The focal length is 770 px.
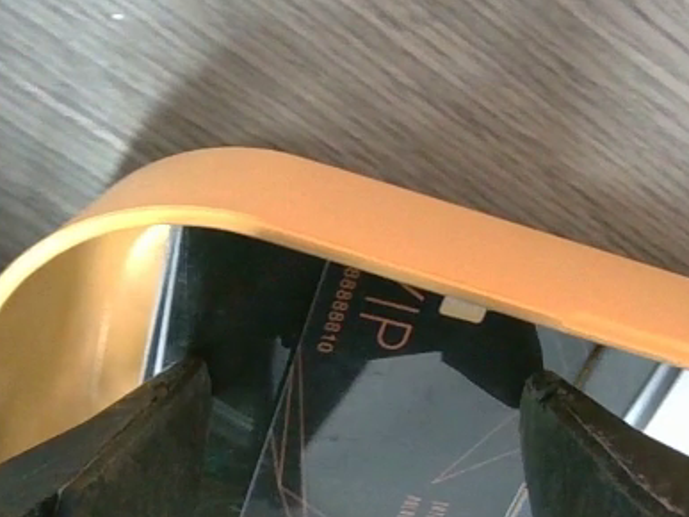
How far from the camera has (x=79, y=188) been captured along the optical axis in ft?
0.49

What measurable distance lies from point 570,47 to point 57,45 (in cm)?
9.0

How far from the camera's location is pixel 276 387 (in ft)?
0.49

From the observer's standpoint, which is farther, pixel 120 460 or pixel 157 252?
pixel 157 252

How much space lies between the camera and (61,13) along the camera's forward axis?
0.14 meters

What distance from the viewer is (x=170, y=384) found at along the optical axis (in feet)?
0.44

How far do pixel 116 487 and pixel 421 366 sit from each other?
0.214 feet

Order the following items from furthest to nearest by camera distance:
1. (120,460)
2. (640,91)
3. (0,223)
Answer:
(0,223) > (640,91) > (120,460)

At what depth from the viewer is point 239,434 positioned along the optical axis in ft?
0.51

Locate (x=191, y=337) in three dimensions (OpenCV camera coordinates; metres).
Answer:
(-0.029, 0.015, 0.148)

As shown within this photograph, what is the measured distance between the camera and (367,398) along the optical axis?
0.15 m

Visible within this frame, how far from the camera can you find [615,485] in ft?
0.29

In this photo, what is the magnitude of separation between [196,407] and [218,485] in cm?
3.0

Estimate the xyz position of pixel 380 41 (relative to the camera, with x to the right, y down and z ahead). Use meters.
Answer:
(0.006, -0.037, 0.135)

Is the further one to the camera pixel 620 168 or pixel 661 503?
pixel 620 168

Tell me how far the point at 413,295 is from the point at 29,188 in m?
0.08

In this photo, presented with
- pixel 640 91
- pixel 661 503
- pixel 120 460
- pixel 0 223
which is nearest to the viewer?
pixel 661 503

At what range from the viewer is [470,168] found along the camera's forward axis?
143 mm

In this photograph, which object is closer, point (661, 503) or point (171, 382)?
point (661, 503)

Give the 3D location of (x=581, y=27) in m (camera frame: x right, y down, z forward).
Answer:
(0.041, -0.039, 0.131)

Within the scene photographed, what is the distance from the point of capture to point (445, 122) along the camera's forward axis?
0.14 metres

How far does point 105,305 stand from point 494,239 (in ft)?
0.25

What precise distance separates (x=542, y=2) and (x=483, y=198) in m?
0.04
